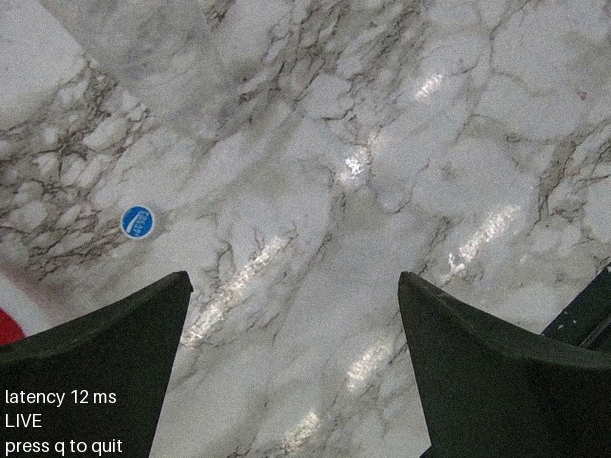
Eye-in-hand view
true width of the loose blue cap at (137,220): 2.7 centimetres.
